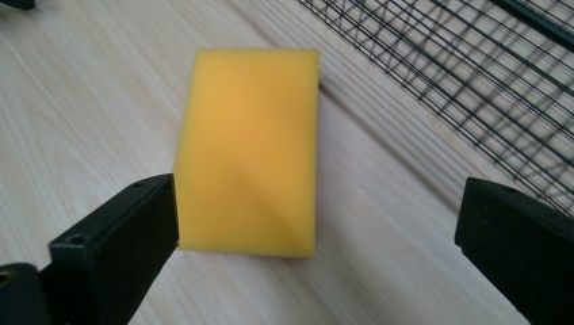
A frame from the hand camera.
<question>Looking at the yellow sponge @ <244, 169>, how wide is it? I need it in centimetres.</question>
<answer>That'd be about 6.9 cm.</answer>
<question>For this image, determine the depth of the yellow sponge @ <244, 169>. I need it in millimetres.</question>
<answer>141 mm.</answer>
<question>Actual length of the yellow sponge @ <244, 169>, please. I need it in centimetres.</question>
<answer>I'd put the yellow sponge @ <244, 169> at 10.7 cm.</answer>
